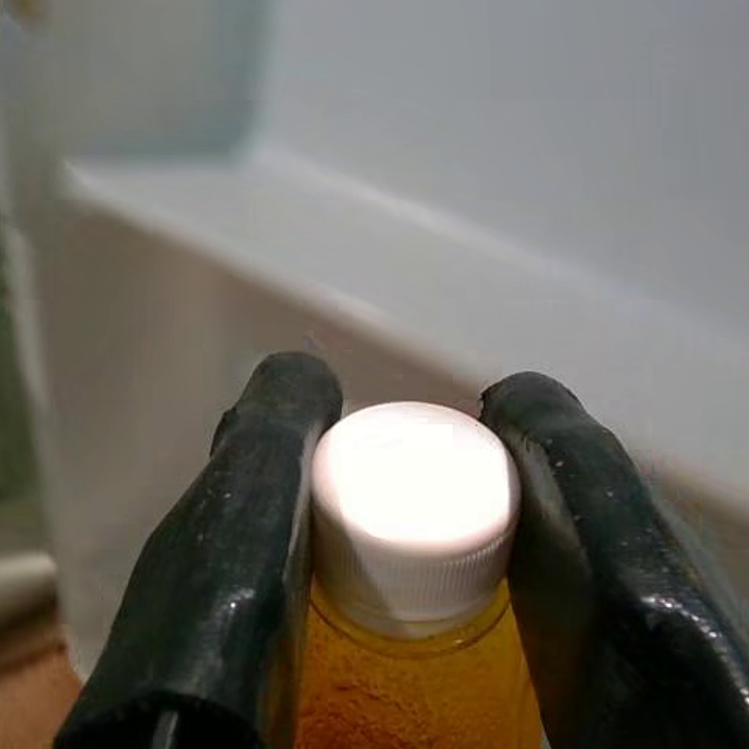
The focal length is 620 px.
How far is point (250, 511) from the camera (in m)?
0.06
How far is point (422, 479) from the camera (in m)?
0.08
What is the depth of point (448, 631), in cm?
7.7
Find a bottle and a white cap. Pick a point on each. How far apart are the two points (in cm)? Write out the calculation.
Bottle: pixel (412, 654), depth ≈ 7.9 cm
White cap: pixel (412, 479), depth ≈ 7.6 cm
Gap across the image ≈ 2.3 cm
Depth gap = 7.9 - 7.6 = 0.3 cm
Straight-line distance = √(gap across the image² + depth gap²) = √(2.3² + 0.3²) = 2.3 cm
